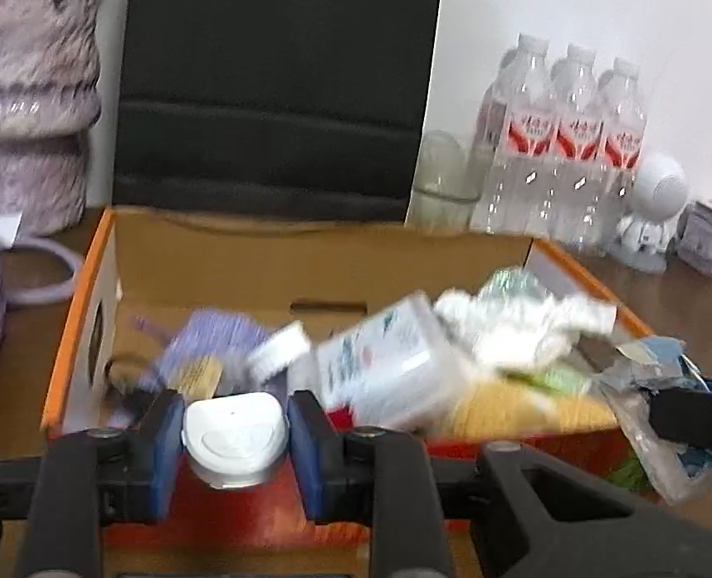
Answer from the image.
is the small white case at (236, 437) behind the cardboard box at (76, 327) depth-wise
No.
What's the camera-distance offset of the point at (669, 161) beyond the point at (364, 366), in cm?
Roughly 36.3 cm.
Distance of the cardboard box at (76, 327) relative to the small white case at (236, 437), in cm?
Roughly 16.8 cm.
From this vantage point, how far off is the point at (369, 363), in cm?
Roughly 30.0 cm.
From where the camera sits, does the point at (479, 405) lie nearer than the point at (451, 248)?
Yes.
